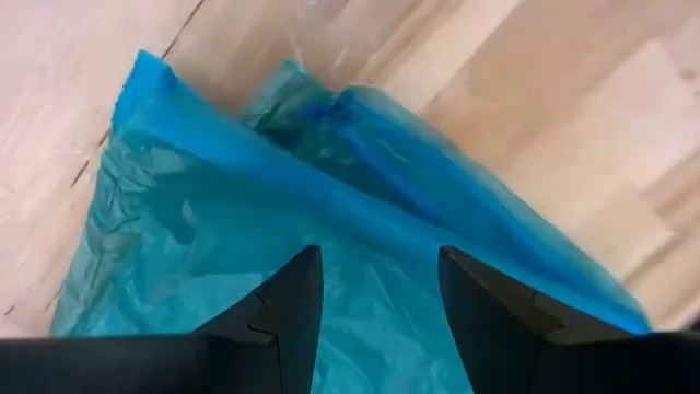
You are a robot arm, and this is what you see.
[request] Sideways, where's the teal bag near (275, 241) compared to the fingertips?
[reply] Something like 4.2 cm left.
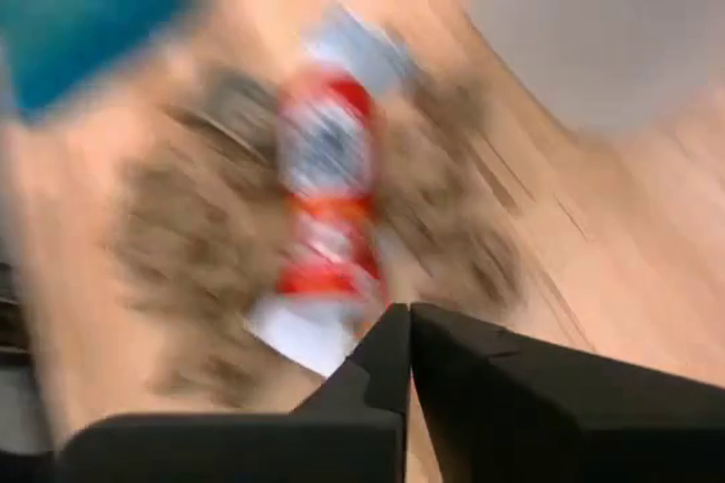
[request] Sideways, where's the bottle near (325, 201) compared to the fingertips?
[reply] Something like 3.5 cm left.
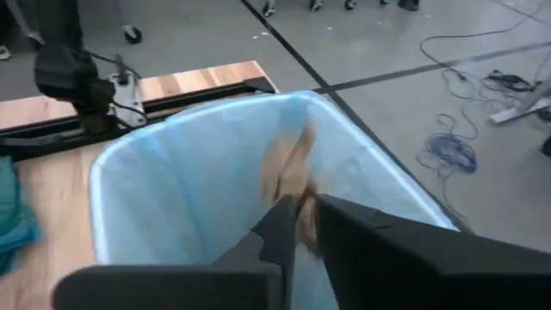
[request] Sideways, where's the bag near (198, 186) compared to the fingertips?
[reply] Something like 7.6 cm left.
